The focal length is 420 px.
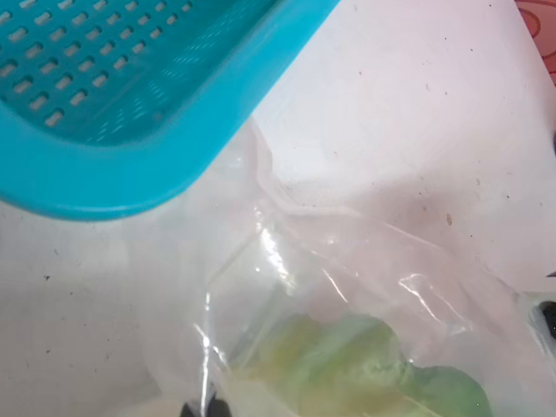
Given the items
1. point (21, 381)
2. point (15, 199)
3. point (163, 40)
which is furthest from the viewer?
point (163, 40)

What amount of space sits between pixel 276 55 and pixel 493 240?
30.6 cm

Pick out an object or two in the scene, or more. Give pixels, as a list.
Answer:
- bag (378,288)

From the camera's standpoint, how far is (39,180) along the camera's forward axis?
66 millimetres

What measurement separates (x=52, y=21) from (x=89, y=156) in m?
0.147

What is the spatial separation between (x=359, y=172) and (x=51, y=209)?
23.6 cm

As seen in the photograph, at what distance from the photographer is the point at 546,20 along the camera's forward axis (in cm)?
62.1

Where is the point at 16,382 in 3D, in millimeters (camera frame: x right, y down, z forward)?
(-92, 58, 137)

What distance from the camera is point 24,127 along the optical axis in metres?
0.066

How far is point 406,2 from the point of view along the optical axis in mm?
401

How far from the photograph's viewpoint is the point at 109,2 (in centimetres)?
20.1

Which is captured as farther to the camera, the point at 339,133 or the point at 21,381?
the point at 339,133

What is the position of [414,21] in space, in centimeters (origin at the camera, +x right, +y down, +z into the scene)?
(11.7, -15.7, 40.0)

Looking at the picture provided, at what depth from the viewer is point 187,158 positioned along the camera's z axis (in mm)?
85

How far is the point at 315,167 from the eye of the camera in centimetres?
26.1

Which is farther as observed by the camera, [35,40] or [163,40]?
[163,40]

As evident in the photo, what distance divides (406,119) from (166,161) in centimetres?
28.6

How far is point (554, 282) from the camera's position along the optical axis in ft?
0.722
